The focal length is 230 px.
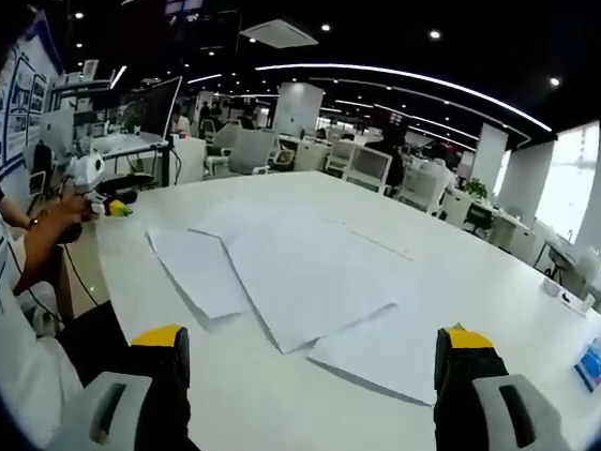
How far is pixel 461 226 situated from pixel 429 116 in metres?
3.841

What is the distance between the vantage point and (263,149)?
7.244ft

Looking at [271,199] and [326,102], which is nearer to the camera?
[271,199]

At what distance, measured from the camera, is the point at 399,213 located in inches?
34.85

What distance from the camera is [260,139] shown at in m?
2.201

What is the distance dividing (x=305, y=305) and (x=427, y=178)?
95.94 inches

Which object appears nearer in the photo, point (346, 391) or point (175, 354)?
point (175, 354)

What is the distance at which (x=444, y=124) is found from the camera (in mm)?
4597

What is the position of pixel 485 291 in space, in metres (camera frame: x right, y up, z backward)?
(0.478, -0.171, -0.420)

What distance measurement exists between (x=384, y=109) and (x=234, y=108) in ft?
12.023

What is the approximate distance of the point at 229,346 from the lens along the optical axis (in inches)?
9.10

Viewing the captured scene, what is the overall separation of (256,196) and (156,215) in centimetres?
32.9

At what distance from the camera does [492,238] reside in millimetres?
2669

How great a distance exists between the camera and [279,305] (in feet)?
1.005

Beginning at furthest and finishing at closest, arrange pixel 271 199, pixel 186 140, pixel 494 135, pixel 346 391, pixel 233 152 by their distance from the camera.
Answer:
1. pixel 494 135
2. pixel 233 152
3. pixel 186 140
4. pixel 271 199
5. pixel 346 391

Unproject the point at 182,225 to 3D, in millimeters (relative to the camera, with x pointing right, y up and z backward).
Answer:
(-268, 1, -464)

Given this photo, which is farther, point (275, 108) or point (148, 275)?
point (275, 108)

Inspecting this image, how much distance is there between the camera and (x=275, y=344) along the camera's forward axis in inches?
9.80

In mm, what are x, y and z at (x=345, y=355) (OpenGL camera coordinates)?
(54, -159, -241)

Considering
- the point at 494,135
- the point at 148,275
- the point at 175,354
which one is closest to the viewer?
the point at 175,354

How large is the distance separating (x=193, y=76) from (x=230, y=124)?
376.2cm

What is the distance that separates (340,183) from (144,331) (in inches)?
43.13

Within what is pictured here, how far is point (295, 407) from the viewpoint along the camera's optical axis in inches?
6.86
